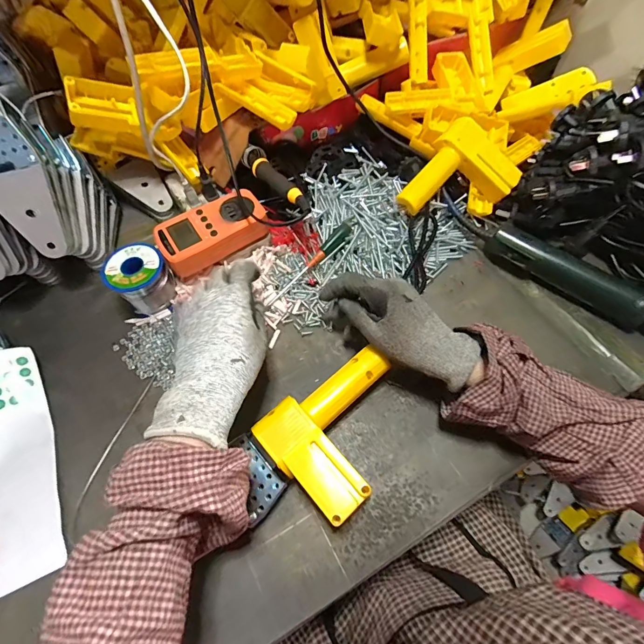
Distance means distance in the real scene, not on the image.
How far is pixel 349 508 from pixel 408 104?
0.512m

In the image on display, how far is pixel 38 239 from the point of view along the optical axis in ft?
1.305

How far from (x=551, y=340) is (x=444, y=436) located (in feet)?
0.593

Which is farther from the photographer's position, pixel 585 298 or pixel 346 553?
pixel 585 298

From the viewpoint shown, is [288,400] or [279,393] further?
[279,393]

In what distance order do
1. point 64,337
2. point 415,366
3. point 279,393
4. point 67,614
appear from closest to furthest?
point 67,614 < point 415,366 < point 279,393 < point 64,337

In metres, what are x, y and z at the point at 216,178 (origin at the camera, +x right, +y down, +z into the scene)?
(-0.143, -0.196, 0.498)

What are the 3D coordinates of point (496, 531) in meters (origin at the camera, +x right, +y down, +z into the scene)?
(0.216, 0.260, 0.453)

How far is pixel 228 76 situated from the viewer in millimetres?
448

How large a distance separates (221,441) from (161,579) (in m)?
0.083

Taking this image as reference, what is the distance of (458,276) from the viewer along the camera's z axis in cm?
46.3

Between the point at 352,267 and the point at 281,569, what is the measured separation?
327 millimetres

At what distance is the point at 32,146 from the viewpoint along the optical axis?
365 mm

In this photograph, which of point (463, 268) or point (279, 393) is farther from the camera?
point (463, 268)

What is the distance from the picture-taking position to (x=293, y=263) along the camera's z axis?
0.468 m

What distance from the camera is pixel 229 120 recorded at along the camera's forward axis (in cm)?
48.1

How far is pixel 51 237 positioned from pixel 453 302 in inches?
18.38

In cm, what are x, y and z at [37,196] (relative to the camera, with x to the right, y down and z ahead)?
(-29.8, -13.1, 38.2)

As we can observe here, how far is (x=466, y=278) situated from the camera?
46.2 cm

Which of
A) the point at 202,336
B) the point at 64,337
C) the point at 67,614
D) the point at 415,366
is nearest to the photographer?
the point at 67,614

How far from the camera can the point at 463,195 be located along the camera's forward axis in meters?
0.499

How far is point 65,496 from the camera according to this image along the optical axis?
13.56 inches

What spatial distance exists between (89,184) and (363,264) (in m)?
0.361
